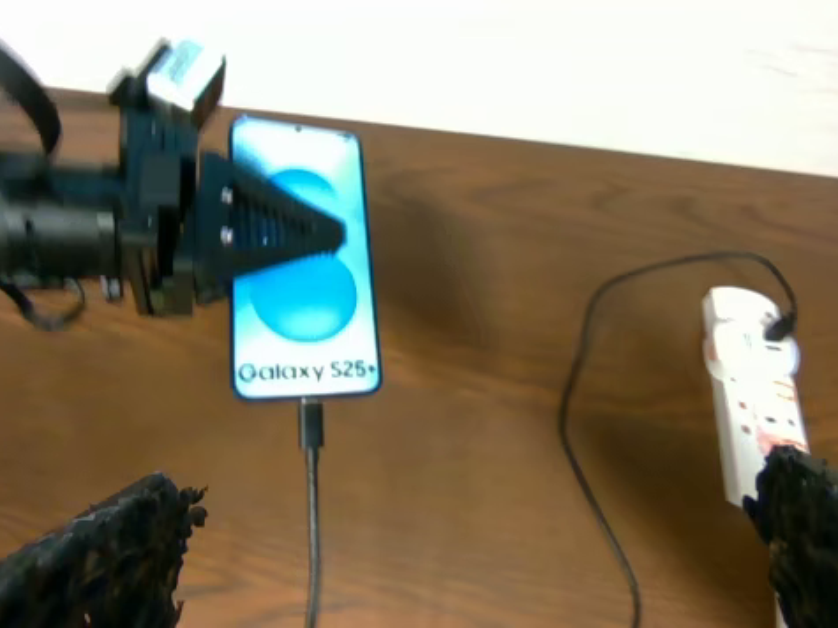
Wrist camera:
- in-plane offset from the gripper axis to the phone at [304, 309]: 7.8 centimeters left; 5.3 centimeters down
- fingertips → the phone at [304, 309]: 21.8 centimeters
